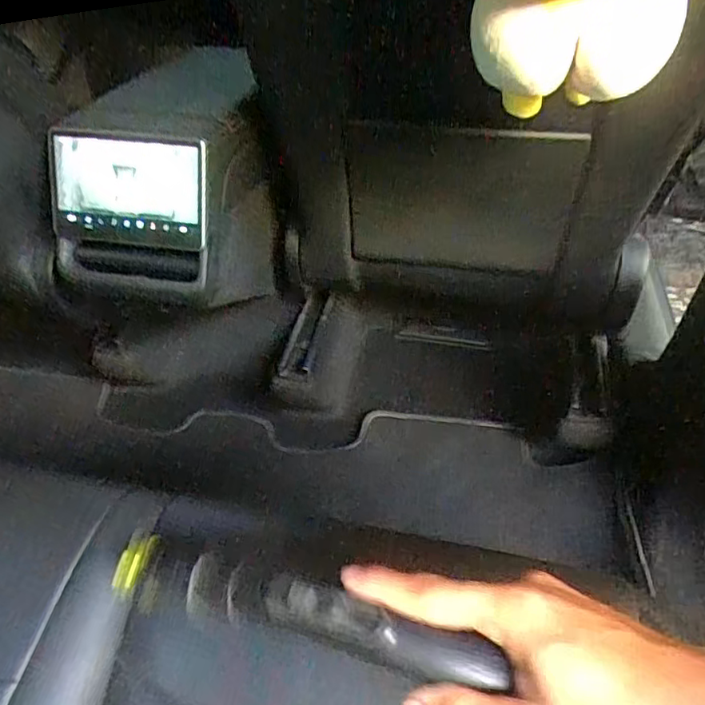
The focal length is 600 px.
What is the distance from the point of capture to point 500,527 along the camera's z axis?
830 millimetres

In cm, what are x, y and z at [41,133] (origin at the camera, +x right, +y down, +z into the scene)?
(-35.7, -25.1, 68.5)

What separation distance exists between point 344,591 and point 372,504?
60.9cm

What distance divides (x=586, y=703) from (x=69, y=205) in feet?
2.302

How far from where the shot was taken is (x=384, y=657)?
27.9 cm

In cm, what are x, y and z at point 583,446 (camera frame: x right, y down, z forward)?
(32.1, 13.1, 83.0)

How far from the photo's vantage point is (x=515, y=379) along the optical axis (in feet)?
3.360

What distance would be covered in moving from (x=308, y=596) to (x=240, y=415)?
72.8cm

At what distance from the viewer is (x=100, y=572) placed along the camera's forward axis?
18.12 inches

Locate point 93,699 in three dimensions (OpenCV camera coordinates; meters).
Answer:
(-0.181, 0.243, 0.418)

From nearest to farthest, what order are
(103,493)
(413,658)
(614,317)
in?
1. (413,658)
2. (103,493)
3. (614,317)

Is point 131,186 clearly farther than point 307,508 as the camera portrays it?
No

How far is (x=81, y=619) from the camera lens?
440mm

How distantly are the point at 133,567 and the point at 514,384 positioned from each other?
76.1 centimetres

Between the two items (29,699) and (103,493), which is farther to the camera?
(103,493)

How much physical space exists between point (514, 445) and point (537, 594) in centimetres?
68.6

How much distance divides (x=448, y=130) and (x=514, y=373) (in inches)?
22.05

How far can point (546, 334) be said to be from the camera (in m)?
0.944

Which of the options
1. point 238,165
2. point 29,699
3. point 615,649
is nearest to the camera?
point 615,649

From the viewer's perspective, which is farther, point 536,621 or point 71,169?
point 71,169

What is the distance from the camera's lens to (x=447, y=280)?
856 mm

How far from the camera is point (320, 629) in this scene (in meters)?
0.288

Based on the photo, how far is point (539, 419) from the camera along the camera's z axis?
1067mm
